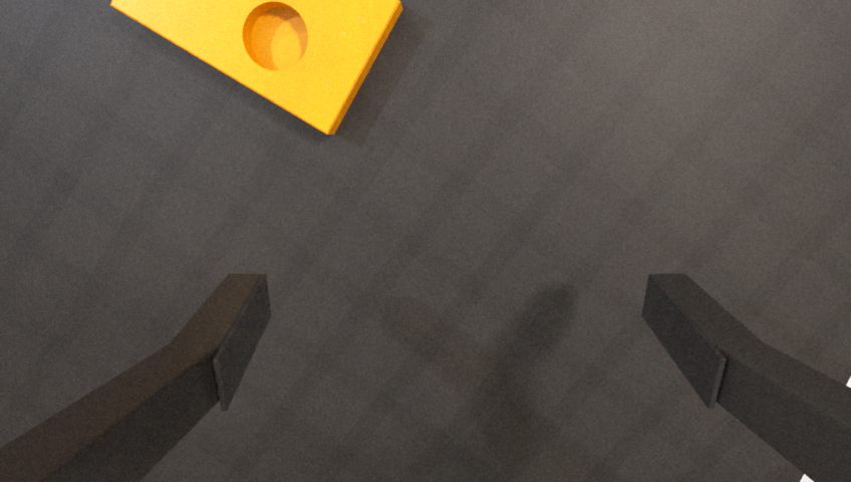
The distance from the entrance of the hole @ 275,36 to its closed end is 0.7 centimetres.
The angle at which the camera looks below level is 78°.
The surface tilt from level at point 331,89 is 0°.
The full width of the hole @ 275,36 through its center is 1.8 centimetres.
